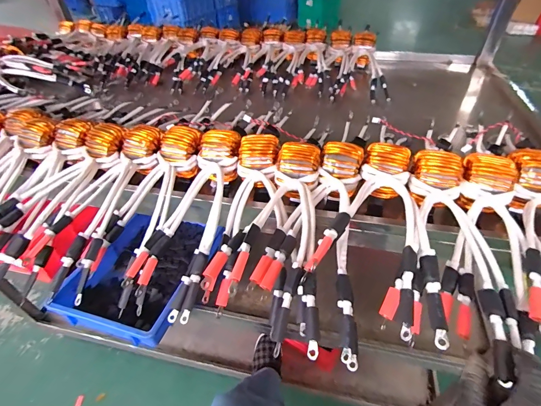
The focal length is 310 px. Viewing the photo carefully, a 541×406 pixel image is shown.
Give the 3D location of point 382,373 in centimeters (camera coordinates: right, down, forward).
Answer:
(35.9, 54.5, 99.9)

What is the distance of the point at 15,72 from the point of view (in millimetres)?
856

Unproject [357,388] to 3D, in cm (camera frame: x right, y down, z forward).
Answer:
(28.0, 59.7, 100.6)

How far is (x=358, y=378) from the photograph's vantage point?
1.012m

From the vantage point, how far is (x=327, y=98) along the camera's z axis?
80.5 cm

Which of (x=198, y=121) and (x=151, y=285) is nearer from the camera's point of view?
(x=198, y=121)

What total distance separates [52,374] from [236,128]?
1.216m

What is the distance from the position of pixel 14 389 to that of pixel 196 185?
122.7cm

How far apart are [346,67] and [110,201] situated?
2.308 feet

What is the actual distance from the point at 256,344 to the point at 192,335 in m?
0.251

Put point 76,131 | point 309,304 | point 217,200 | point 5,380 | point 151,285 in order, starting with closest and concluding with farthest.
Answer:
point 309,304 → point 217,200 → point 76,131 → point 151,285 → point 5,380

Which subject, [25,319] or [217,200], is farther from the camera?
[25,319]

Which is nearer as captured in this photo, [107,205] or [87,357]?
[107,205]

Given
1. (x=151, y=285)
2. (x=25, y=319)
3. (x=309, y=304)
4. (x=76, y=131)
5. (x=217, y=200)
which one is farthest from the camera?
(x=25, y=319)

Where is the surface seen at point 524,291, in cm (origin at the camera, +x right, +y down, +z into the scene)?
(28.4, 9.8, 34.9)

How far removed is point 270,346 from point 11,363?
987 millimetres

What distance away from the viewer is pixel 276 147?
0.501 m

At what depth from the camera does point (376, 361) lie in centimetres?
101.3

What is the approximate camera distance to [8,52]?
0.916 meters

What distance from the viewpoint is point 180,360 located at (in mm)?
1139

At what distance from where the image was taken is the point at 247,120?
1.941 ft

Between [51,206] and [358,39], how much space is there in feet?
2.957

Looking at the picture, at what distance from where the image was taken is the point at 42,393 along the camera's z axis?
1.116m
